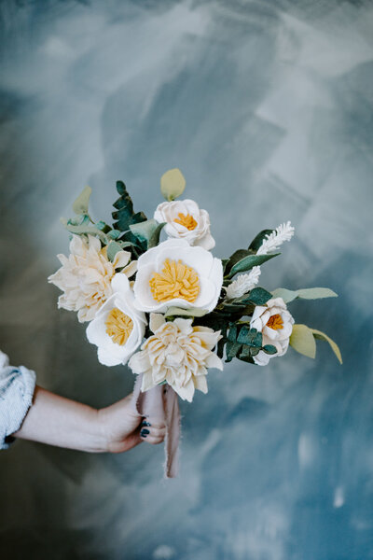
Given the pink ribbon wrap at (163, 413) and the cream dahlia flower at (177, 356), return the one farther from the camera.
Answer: pink ribbon wrap
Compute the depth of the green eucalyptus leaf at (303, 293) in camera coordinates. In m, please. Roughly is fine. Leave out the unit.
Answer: 0.86
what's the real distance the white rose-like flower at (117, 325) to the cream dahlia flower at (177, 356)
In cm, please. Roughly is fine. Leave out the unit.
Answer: 8
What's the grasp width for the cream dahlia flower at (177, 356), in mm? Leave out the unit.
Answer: 102
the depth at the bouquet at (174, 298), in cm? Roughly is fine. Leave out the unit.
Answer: 79
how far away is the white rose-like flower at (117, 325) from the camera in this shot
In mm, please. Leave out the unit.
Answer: 817
